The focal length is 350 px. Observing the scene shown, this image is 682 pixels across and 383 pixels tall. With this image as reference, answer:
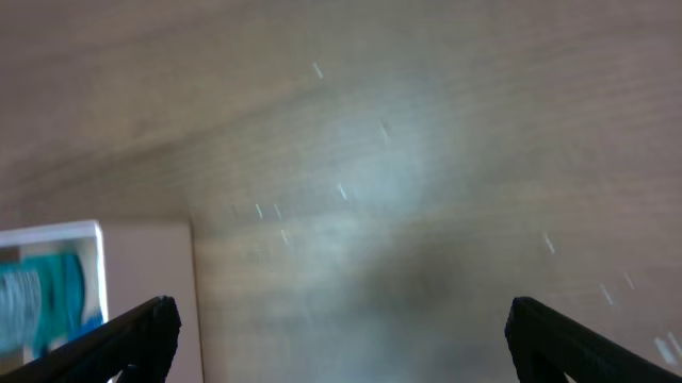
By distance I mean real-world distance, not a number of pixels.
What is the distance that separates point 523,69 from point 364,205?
0.567 feet

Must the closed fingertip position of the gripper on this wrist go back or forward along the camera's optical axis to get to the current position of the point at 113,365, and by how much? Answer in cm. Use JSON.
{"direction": "back", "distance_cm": 2.4}

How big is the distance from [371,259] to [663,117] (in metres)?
0.25

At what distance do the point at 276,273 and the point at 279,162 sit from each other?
98 millimetres

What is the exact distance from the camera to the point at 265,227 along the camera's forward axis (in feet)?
1.00

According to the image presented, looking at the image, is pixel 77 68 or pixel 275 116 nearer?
pixel 275 116

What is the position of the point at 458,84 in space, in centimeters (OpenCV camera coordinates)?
(10.2, -8.9, 29.0)

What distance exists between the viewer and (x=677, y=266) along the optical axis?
0.26m

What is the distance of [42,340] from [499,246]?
39.4cm

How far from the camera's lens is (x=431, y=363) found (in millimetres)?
277

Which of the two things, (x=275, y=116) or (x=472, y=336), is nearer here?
(x=472, y=336)

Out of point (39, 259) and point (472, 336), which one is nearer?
point (472, 336)

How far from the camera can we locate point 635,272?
0.26m

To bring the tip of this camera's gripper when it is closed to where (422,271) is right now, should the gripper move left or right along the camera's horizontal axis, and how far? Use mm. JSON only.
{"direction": "right", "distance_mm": 70}

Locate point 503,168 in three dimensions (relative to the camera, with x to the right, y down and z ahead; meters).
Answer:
(0.135, -0.017, 0.280)

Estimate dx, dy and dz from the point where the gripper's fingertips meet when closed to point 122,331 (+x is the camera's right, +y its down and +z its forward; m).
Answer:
(-0.046, -0.005, -0.022)

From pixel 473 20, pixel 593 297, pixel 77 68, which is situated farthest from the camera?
pixel 77 68

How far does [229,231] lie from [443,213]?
0.19 m

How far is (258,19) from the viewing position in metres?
0.32

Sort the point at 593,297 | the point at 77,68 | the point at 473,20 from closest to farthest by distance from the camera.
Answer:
the point at 593,297 → the point at 473,20 → the point at 77,68

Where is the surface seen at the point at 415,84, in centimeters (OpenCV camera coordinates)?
(6.6, -9.0, 29.5)

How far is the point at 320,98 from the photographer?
0.31 metres

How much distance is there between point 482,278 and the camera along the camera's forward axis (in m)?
0.28

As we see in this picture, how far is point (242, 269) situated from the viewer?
0.31 m

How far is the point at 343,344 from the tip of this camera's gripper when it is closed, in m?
0.21

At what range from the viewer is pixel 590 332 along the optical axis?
70mm

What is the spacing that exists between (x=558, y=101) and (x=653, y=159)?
8.2cm
